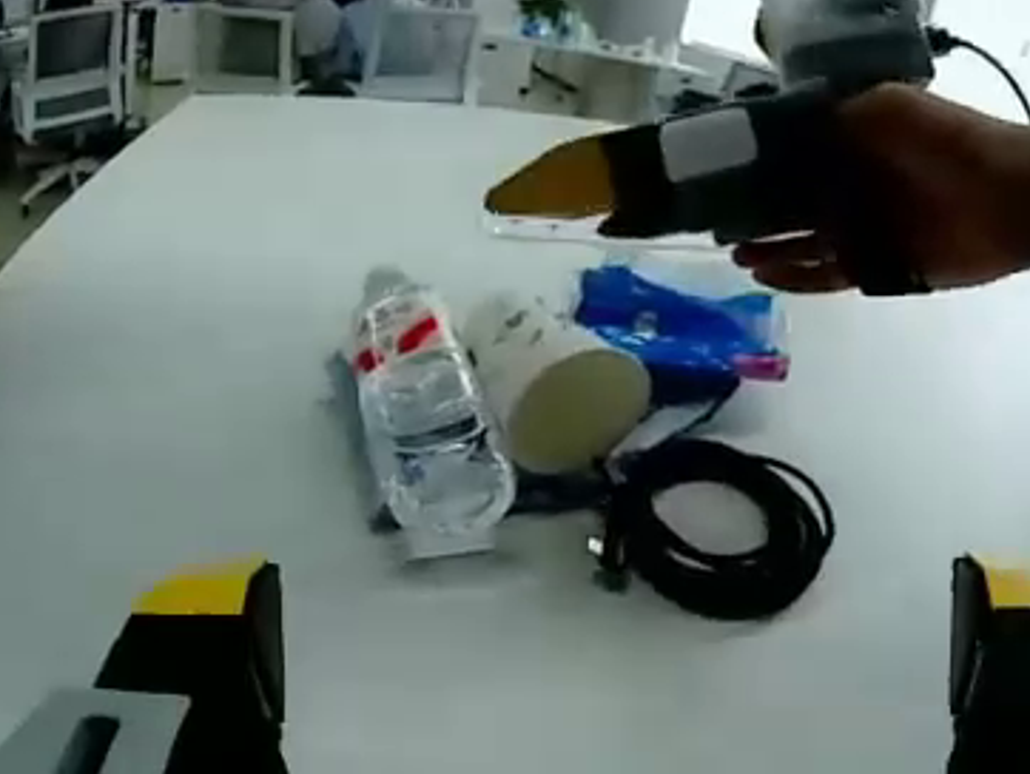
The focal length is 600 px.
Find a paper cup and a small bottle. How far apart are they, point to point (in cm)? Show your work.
Paper cup: pixel (570, 394), depth ≈ 25.7 cm
Small bottle: pixel (442, 468), depth ≈ 23.9 cm
Gap in the image plane ≈ 6.0 cm
Depth gap = 25.7 − 23.9 = 1.8 cm
Total distance = √(gap in the image plane² + depth gap²) = √(6.0² + 1.8²) = 6.3 cm
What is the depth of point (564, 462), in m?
0.271
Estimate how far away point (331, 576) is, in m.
0.208
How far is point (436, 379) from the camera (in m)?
0.245
